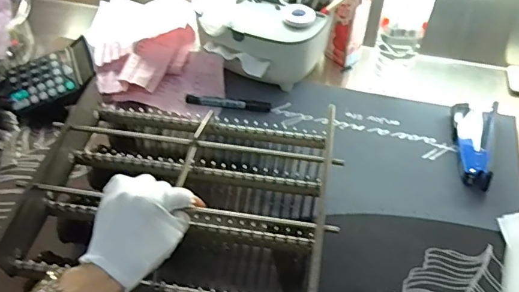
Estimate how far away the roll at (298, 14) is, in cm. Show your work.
Opposite edges: (281, 16), (316, 16)
Real span ≈ 5.1 cm
Span in the image = 316 − 281 = 35 px
Focal length ≈ 460 px
Distance = focal length × real span / span in the image = 460 × 5.1 / 35 = 67.0 cm
